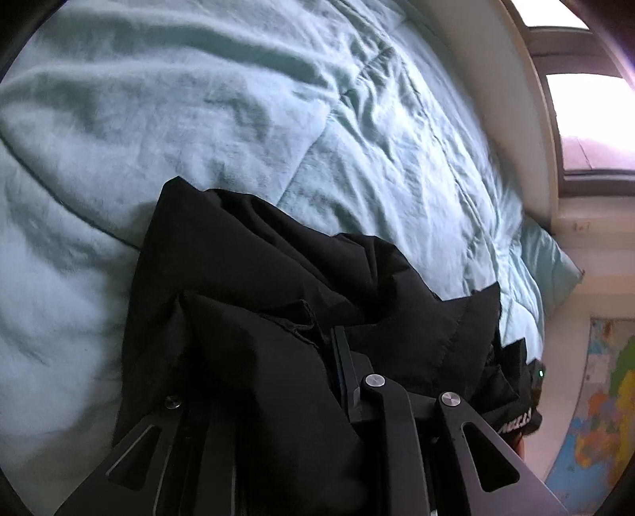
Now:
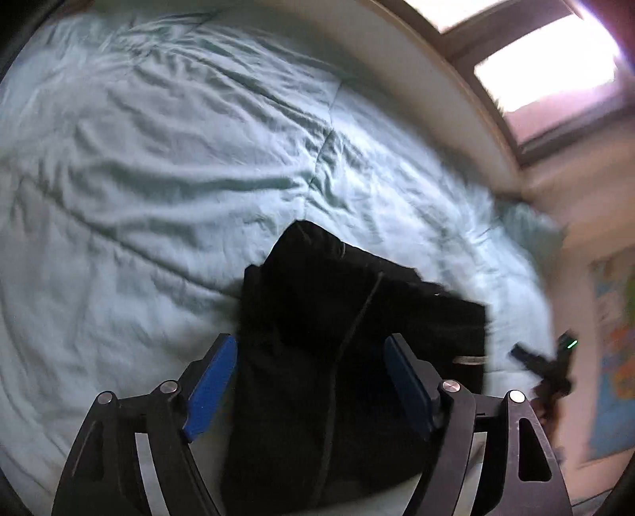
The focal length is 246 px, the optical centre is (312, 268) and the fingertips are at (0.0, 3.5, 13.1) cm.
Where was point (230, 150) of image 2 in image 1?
[231, 2]
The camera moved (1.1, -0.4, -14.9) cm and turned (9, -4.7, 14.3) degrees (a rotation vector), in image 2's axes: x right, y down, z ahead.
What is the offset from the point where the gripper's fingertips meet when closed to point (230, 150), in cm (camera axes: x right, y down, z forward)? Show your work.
Match in image 1: (231, 2)
Lens distortion: too large to triangulate
Depth ≈ 26.5 cm
Right of the camera ≈ -10.1 cm
Down from the camera ≈ -14.6 cm
Offset = (right, down, depth) - fingertips = (-10.1, -14.6, 26.5) - (0.0, 3.5, 13.1) = (-10.1, -18.1, 13.4) cm
Between the fingers? no
